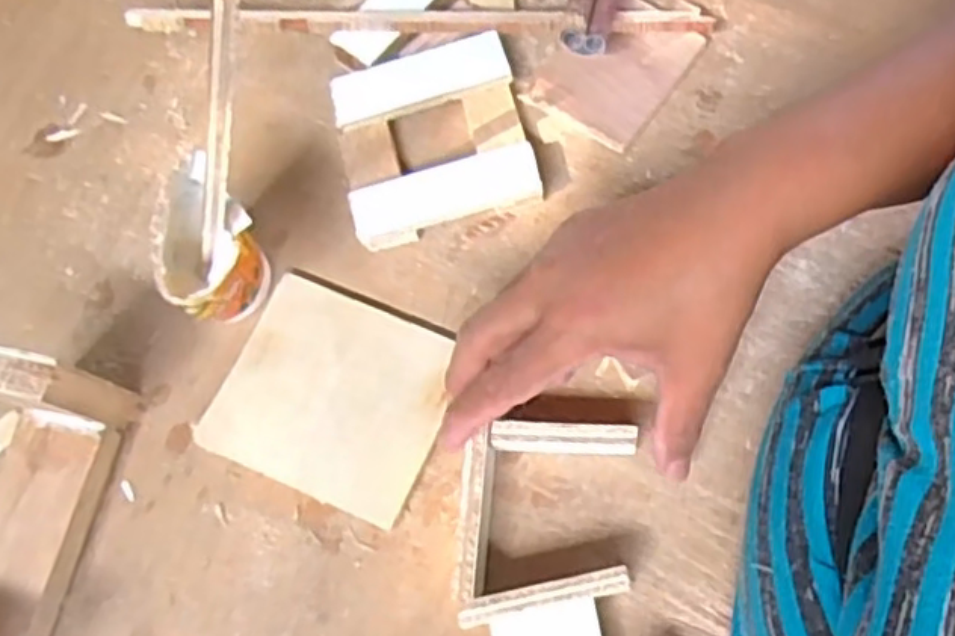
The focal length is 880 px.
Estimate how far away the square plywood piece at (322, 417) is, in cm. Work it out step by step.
Endpoints: (237, 357), (433, 446)
Actual size ≈ 10.0 cm
Size in pixels = sqrt((433 - 237)^2 + (446 - 357)^2) = 215 px
Depth = focal length * actual size / size in pixels = 880 * 10.0 / 215 = 40.9 cm
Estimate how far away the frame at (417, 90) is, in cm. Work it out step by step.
Endpoints: (348, 203), (533, 149)
Actual size ≈ 9.5 cm
Size in pixels = sqrt((533 - 348)^2 + (203 - 149)^2) = 193 px
Depth = focal length * actual size / size in pixels = 880 * 9.5 / 193 = 43.3 cm
